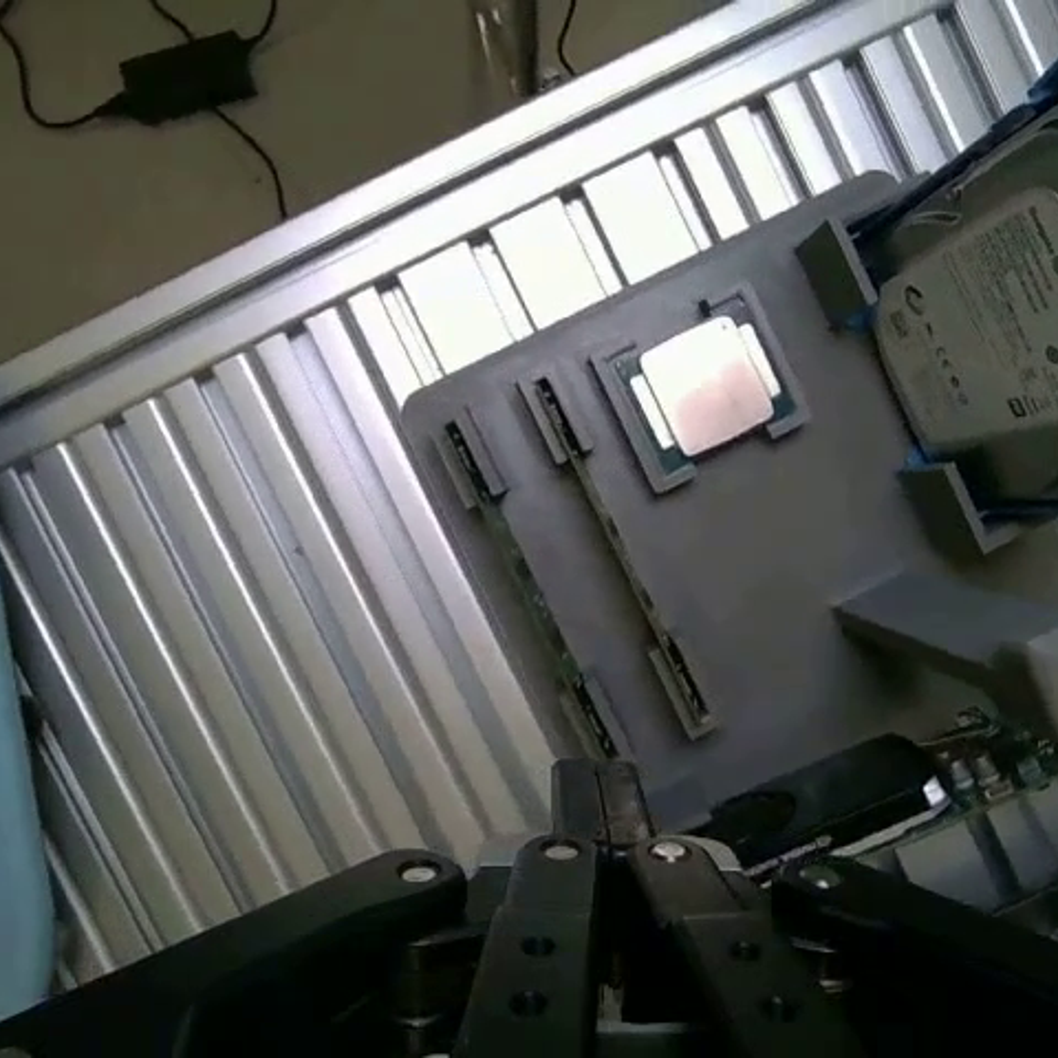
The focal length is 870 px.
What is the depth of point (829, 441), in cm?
33.0
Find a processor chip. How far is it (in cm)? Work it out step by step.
Pixel: (713, 384)
Edge pixels: (681, 336), (732, 439)
Size in pixels = √((732 - 681)² + (439 - 336)²) = 115 px
True size ≈ 4.2 cm
Distance = focal length · true size / size in pixels = 870 · 4.2 / 115 = 31.8 cm
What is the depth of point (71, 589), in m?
0.344
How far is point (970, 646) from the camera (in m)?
0.231
